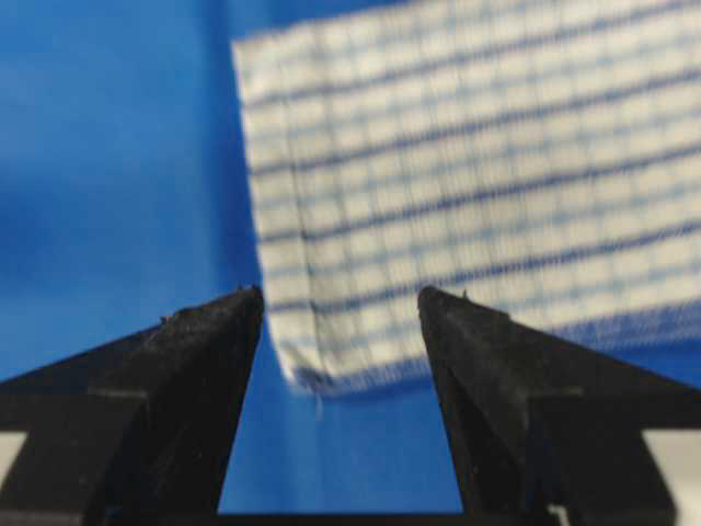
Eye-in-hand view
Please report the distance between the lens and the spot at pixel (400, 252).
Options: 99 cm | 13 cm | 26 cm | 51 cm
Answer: 26 cm
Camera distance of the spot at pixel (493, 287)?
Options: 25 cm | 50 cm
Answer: 25 cm
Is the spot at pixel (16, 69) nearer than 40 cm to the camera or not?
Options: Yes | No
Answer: Yes
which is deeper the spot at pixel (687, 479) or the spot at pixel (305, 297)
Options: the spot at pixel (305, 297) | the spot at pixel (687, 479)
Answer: the spot at pixel (305, 297)
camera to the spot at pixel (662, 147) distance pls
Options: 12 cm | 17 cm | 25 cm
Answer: 25 cm
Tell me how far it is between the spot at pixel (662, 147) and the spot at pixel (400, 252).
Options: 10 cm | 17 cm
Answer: 10 cm
